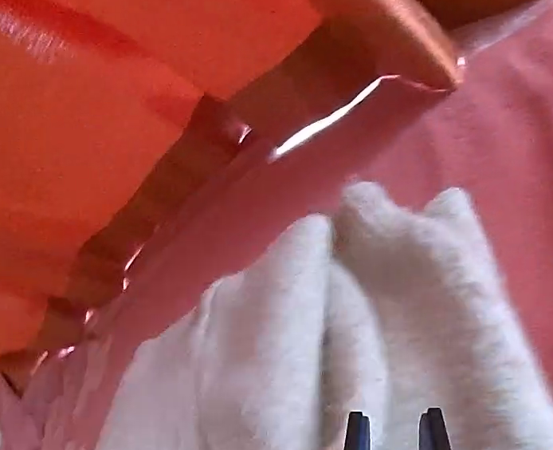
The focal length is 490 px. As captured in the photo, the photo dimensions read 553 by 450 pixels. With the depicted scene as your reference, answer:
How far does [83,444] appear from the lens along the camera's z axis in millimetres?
412

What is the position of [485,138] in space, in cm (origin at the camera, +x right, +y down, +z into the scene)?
(11.0, -5.0, 24.6)

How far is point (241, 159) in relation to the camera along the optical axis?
0.515m

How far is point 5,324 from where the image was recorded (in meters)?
0.553

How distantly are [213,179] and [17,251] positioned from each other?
25.4cm

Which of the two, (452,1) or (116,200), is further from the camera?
(116,200)

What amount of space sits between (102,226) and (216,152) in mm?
157

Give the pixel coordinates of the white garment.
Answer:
[264,345]

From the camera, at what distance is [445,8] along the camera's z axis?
13.69 inches

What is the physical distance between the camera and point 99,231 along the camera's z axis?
545 mm

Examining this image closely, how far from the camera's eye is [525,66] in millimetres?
259

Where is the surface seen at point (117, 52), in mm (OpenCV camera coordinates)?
(-151, -160, 420)

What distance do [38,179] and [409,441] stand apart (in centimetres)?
46.8

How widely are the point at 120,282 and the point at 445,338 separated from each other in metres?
0.500

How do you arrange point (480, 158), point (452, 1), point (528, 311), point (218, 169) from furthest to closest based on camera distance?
1. point (218, 169)
2. point (452, 1)
3. point (480, 158)
4. point (528, 311)

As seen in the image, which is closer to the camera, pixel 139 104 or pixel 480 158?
pixel 480 158

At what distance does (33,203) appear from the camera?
0.501m

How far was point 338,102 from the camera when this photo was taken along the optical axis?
1.372ft
